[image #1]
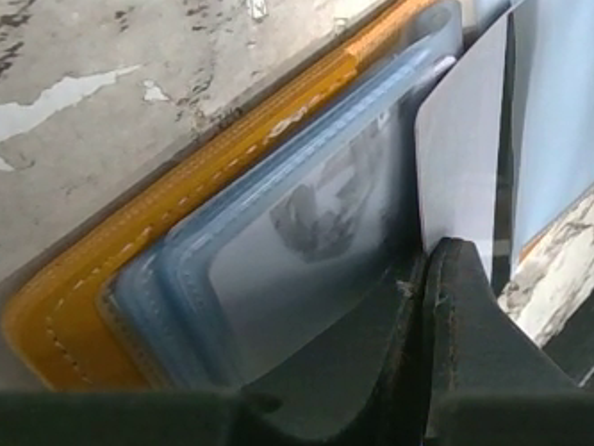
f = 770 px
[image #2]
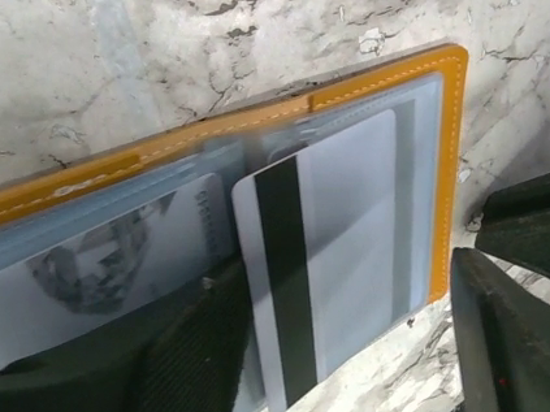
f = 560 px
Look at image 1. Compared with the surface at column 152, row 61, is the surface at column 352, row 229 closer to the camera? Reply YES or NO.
NO

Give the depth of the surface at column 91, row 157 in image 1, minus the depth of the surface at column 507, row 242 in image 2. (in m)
-0.094

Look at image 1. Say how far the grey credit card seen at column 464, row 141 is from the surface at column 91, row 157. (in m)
0.074

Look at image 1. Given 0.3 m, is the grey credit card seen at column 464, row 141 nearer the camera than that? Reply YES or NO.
YES

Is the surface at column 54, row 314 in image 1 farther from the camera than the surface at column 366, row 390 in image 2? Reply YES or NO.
NO

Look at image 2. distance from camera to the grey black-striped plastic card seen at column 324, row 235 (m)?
0.159

